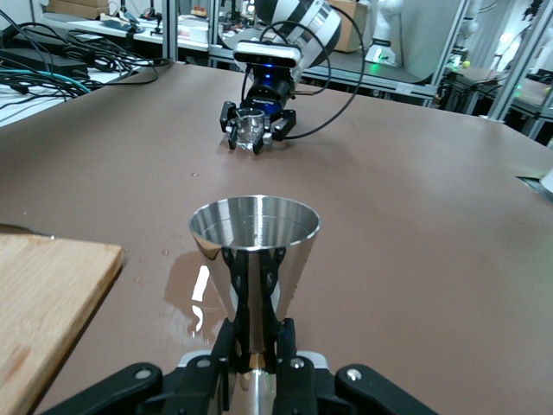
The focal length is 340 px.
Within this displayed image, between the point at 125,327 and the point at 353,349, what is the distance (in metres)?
0.179

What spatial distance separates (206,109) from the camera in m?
0.767

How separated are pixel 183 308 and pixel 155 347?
0.041 m

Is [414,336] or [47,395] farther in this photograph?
[414,336]

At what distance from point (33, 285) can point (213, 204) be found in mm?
195

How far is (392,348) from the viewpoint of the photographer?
27.5 cm

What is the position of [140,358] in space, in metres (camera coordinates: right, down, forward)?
(-0.098, 0.103, 0.233)

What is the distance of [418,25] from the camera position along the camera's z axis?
218.5 centimetres

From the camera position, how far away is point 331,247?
0.383 meters

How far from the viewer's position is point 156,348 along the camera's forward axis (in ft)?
0.791

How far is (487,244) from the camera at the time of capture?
1.461 feet

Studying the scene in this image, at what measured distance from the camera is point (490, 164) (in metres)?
0.750

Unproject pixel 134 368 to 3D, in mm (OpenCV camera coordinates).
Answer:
(-48, 52, 110)

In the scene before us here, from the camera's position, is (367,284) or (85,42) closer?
(367,284)

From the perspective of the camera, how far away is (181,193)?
0.432 meters

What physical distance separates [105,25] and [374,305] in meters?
2.039

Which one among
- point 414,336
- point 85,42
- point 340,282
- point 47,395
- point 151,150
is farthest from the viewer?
point 85,42

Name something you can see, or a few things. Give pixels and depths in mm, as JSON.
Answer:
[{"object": "cup", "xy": [250, 128], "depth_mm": 559}]
